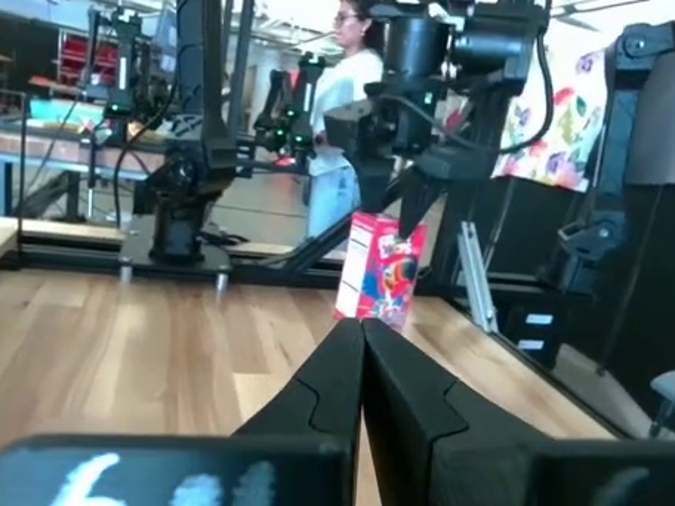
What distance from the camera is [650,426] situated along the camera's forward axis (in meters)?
2.033

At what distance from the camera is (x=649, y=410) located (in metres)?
2.146

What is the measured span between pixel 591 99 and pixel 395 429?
3.089 meters

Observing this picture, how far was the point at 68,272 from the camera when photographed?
0.514 m

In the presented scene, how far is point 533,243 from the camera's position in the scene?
9.733 ft

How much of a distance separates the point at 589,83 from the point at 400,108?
9.086 ft

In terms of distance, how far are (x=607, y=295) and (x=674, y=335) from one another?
0.446m

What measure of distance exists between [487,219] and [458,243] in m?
2.926

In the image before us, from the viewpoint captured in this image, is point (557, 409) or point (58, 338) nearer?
point (58, 338)

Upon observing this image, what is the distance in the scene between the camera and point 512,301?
0.714 m

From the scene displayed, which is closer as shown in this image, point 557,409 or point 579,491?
point 579,491

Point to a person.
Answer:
[348,31]

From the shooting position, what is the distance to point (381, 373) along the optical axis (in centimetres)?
8.1

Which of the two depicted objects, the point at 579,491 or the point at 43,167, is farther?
the point at 43,167

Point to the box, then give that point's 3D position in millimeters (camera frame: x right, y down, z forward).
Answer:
[379, 270], at (44, 18, 509)

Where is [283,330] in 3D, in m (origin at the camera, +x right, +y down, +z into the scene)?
(-0.055, 0.079, 0.486)

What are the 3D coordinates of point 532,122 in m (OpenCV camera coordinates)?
(1.238, -0.835, 3.097)

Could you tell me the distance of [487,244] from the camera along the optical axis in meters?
3.390

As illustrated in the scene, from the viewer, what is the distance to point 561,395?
0.465 m
